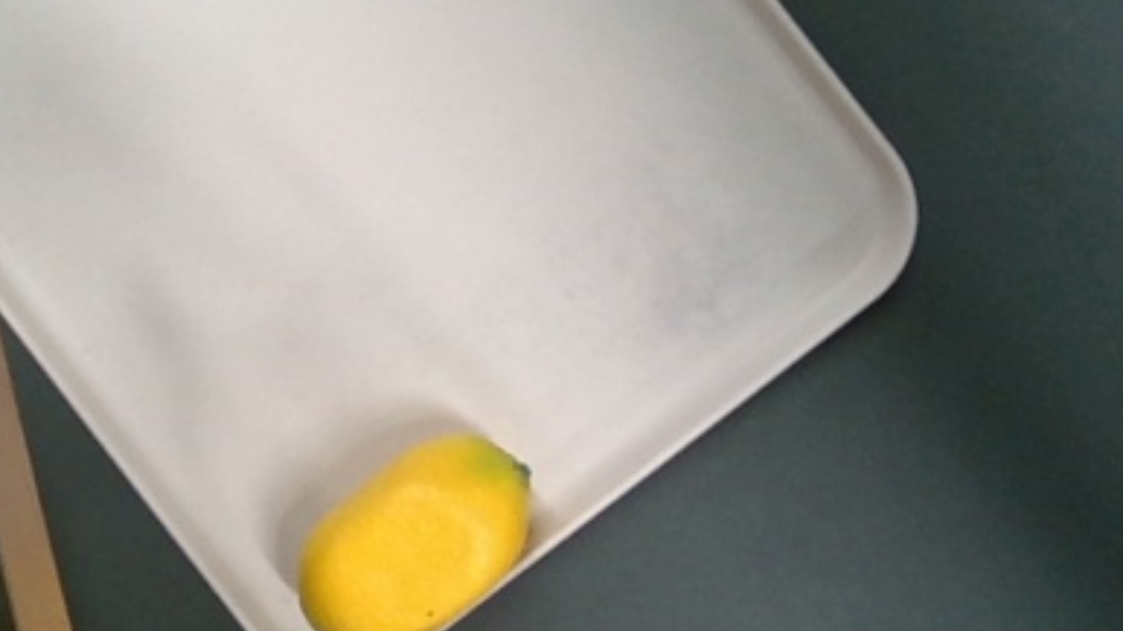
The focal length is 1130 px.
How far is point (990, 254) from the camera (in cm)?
37.6
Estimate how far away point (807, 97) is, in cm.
37.7
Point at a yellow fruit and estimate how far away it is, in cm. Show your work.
Position in the image: (414, 551)
Edges: (314, 629), (518, 465)
Size in the image = √((518 - 314)² + (629 - 465)²) = 262 px
Physical size ≈ 8.2 cm
Depth = focal length × physical size / size in the image = 1130 × 8.2 / 262 = 35.4 cm
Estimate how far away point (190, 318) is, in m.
0.386
